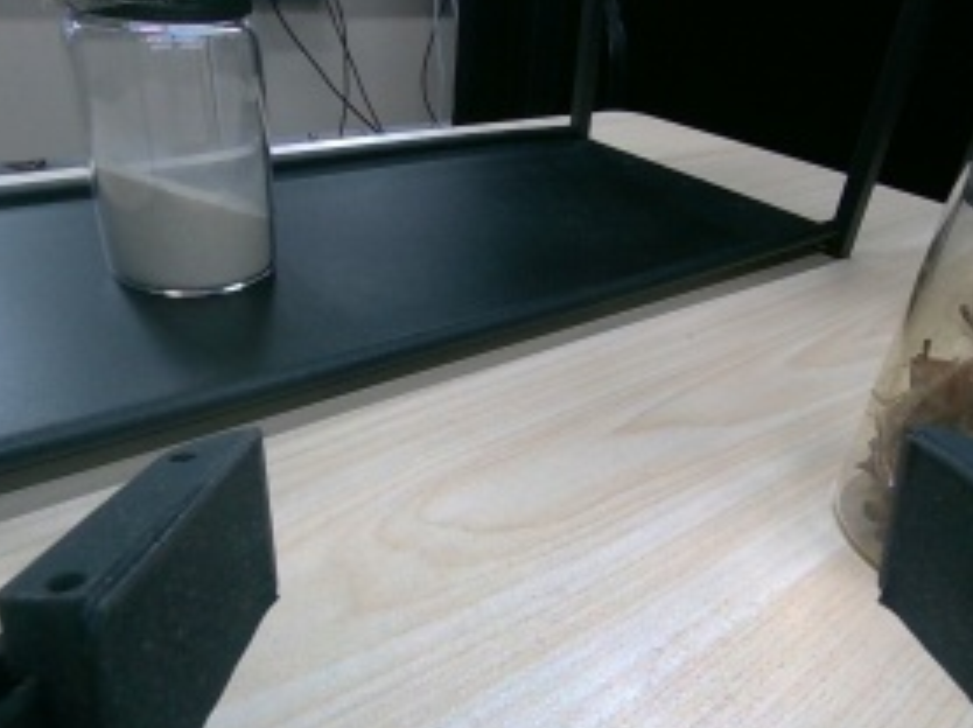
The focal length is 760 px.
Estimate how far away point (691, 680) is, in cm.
15.6
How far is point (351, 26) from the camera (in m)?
1.567
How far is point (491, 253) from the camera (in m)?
0.320
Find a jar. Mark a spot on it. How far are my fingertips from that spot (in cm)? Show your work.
Where the fingertips would meet: pixel (586, 453), depth ≈ 11.2 cm
Jar: pixel (166, 50), depth ≈ 22.1 cm
Forward = object depth − fingertip depth = 22.1 − 11.2 = 10.9 cm
Right of the fingertips ≈ -11.3 cm
Down from the fingertips ≈ -11.2 cm
Straight-line distance = √(forward² + right² + down²) = √(10.9² + (-11.3)² + (-11.2)²) = 19.3 cm
